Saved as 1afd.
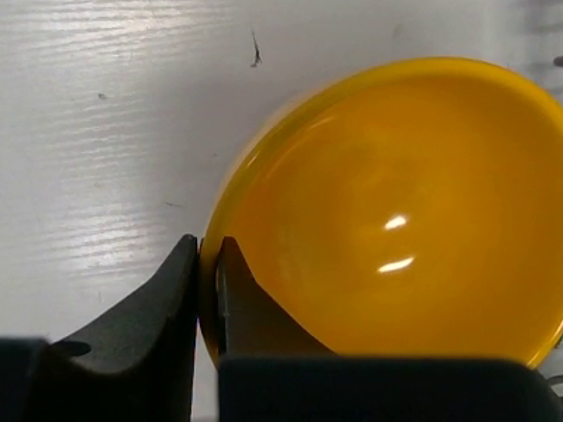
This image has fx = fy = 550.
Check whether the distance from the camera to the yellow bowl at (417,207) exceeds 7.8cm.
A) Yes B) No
A)
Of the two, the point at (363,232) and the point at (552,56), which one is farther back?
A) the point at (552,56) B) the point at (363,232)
A)
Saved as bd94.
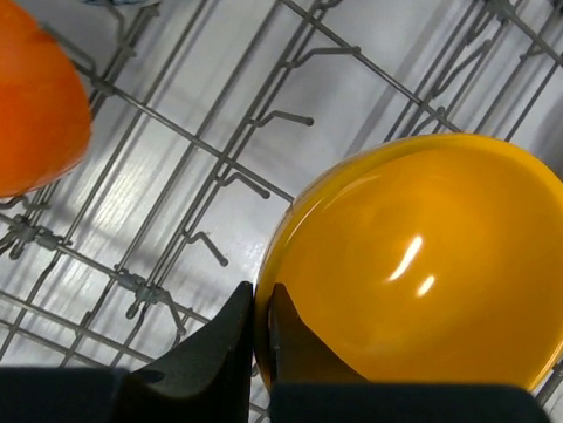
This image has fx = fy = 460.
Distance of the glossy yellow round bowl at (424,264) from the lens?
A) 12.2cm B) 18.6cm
B)
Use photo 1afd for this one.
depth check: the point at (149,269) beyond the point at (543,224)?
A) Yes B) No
A)
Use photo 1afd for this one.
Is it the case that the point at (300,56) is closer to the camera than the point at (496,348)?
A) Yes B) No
B)
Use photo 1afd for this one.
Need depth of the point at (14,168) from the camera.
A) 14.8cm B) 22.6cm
B)
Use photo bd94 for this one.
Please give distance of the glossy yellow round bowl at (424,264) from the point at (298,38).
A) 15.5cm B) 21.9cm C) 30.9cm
B)
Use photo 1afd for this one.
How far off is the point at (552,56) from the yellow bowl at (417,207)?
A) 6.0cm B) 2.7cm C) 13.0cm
C)
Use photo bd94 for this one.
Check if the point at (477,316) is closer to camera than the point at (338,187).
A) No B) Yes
A)
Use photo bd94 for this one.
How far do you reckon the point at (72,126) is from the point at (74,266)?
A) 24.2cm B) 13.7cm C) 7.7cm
B)
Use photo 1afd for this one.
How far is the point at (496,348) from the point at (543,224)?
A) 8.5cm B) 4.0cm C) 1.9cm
B)
